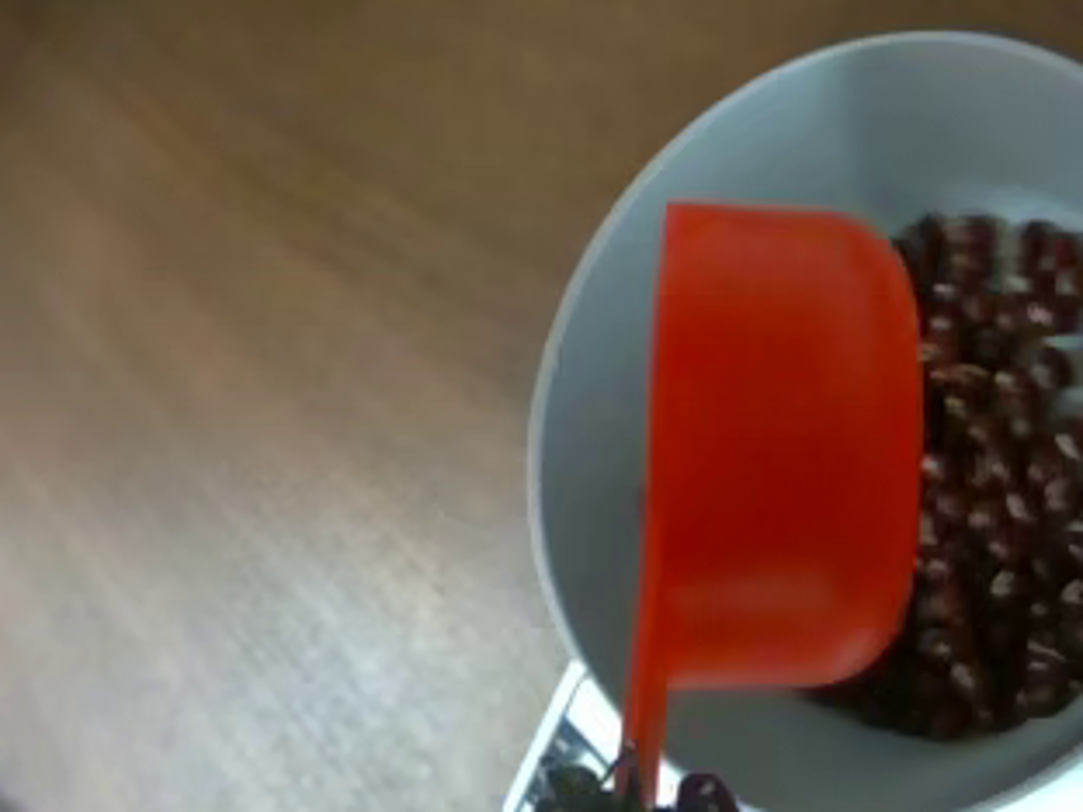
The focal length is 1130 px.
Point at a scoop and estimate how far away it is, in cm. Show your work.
Pixel: (786, 331)
Endpoints: (648, 500), (914, 520)
Size in the image = sqrt((914 - 648)^2 + (520 - 500)^2) = 267 px
Real size ≈ 3.2 cm
Depth = focal length * real size / size in the image = 1130 * 3.2 / 267 = 13.5 cm
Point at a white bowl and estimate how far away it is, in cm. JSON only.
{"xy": [900, 126], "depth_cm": 19.0}
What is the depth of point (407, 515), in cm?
35.7
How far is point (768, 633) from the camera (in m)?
0.130
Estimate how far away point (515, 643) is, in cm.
31.9
